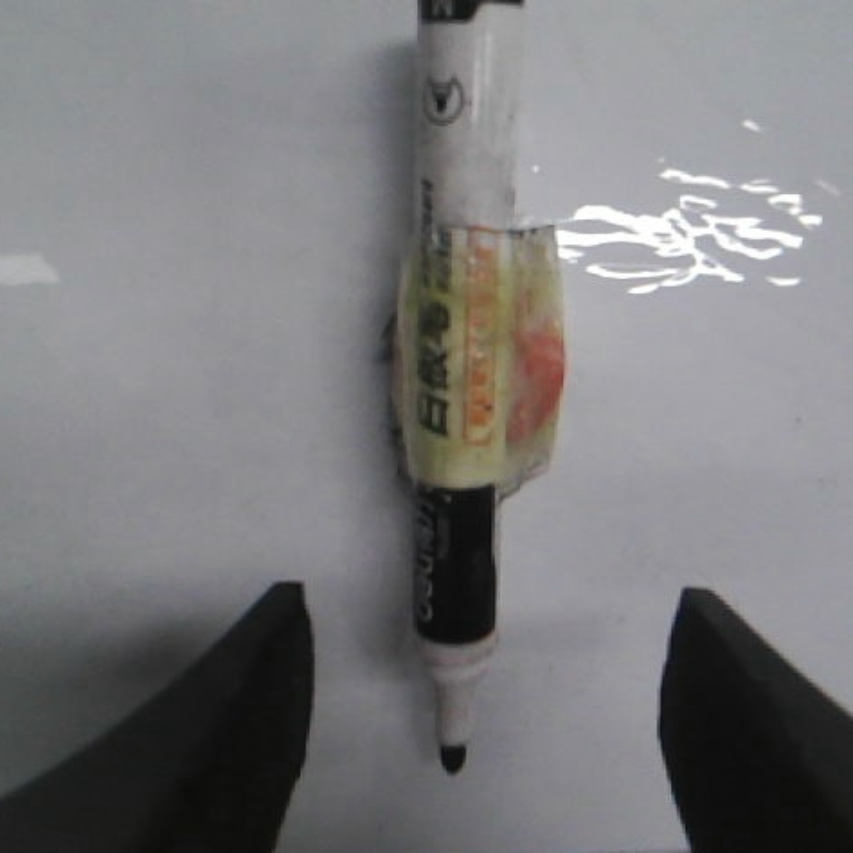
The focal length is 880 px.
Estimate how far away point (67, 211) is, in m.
0.151
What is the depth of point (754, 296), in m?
0.160
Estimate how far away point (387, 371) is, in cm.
16.0
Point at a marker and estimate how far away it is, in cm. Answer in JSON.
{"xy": [468, 36], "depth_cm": 12.1}
